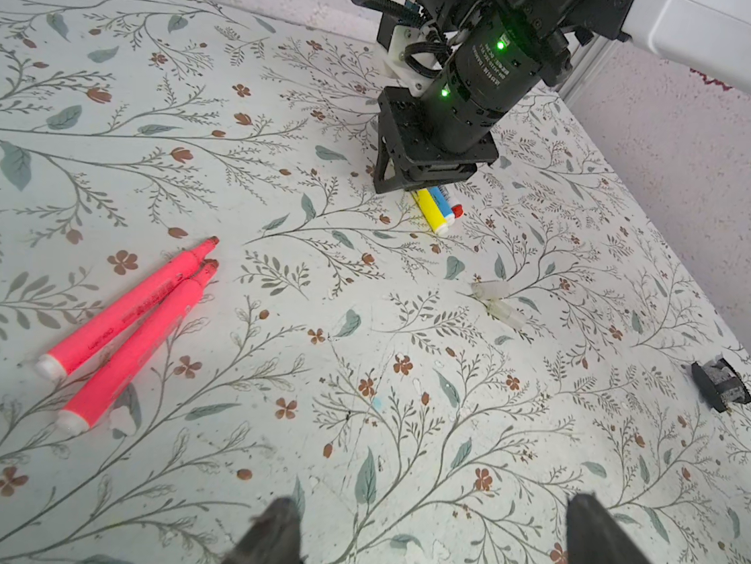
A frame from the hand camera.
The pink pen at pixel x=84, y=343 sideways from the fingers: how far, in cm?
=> Roughly 18.8 cm left.
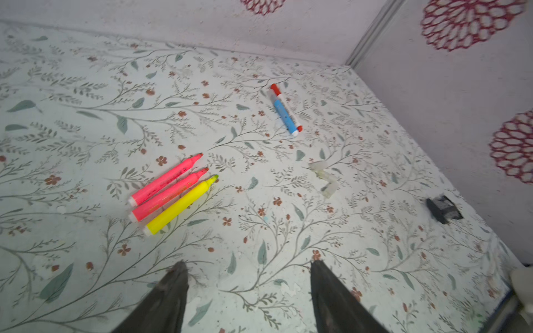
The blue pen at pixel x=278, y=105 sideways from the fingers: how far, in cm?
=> Roughly 7.1 cm right.
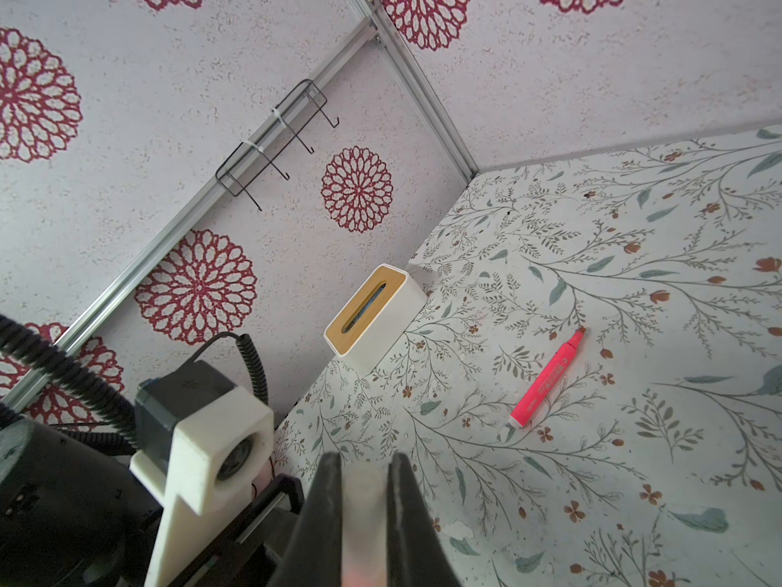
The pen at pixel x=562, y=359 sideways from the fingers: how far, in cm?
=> Roughly 20.7 cm right.
